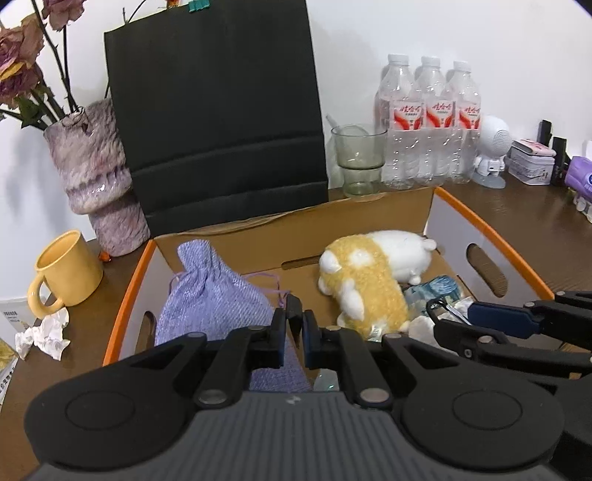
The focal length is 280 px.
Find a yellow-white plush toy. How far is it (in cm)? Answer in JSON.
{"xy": [362, 268], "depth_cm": 22.3}
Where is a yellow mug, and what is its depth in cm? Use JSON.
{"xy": [66, 264], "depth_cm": 28.1}
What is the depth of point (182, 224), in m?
0.357
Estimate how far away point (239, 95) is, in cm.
27.7
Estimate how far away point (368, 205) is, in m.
0.288
